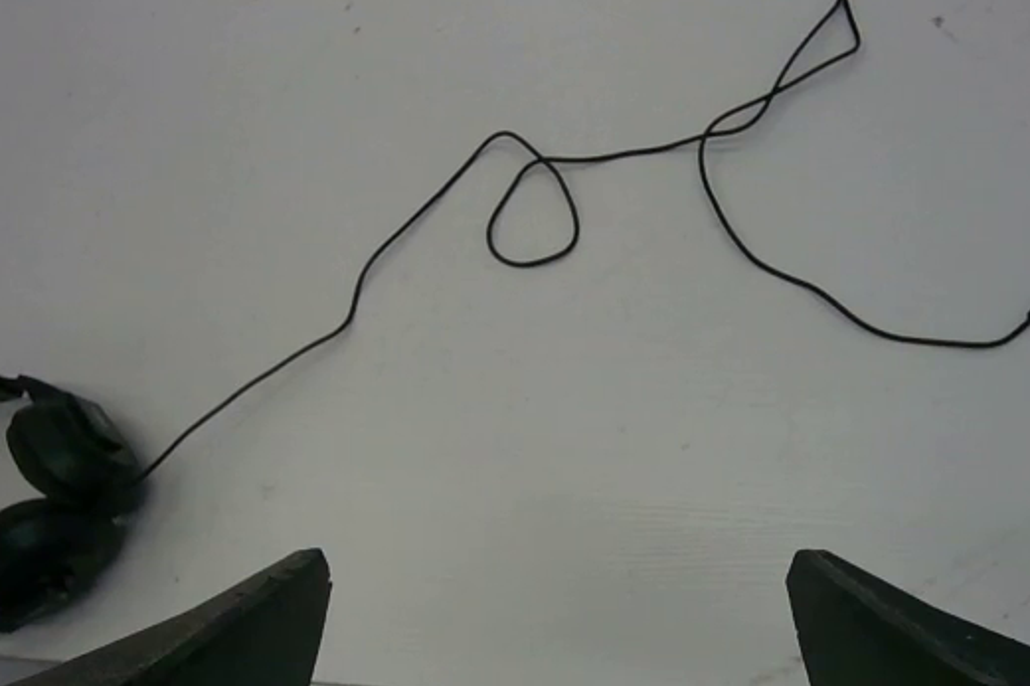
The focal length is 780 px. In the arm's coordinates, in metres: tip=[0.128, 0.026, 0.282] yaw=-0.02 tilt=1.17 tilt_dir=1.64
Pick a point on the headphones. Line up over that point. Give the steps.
Headphones: pixel (34, 556)
Going straight down, the gripper lands at: (669, 645)
Offset right in the picture ≈ -0.367 m
Offset up in the picture ≈ 0.054 m
Picture right, in the arm's axes = (cos(yaw), sin(yaw)) = (cos(-0.02), sin(-0.02)) = (1.000, -0.020)
Picture up, in the arm's axes = (-sin(yaw), cos(yaw)) = (0.020, 1.000)
Move = offset right × picture right + offset up × picture up = -0.367 × (1.000, -0.020) + 0.054 × (0.020, 1.000) = (-0.366, 0.061) m
New position = tip + move = (0.128, 0.026) + (-0.366, 0.061) = (-0.238, 0.087) m
Distance to move = √((-0.366)² + 0.061²) = 0.371 m
Already lined up (within 0.02 m)? 0.371 ≥ 0.02, so no
